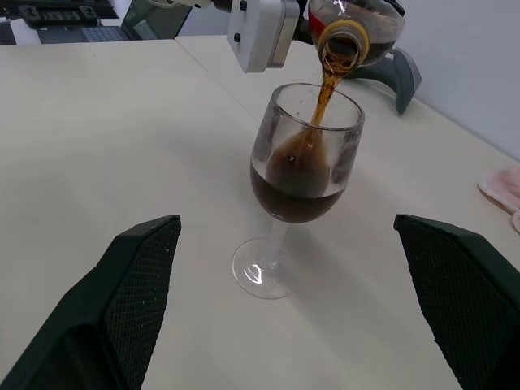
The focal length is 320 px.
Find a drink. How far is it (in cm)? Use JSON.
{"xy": [291, 209], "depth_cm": 21.1}
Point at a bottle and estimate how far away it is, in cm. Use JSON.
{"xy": [354, 32], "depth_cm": 18.3}
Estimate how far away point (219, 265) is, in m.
0.296
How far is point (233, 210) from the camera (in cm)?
34.9
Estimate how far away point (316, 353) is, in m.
0.254
